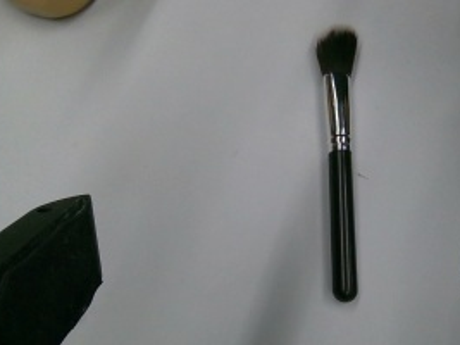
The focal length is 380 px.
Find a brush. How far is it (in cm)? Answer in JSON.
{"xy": [340, 188], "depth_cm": 18.7}
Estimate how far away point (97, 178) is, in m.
0.198
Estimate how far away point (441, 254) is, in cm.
19.0
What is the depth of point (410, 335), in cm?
17.9
